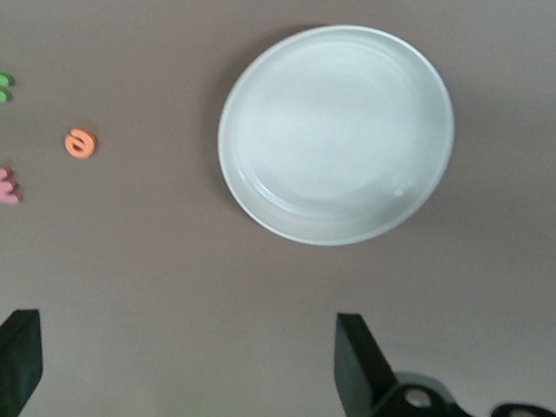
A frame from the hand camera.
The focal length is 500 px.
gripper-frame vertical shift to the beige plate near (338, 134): Up by 1.3 inches.
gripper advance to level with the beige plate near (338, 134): 11.2 inches.
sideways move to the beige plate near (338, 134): Right by 4.5 inches.
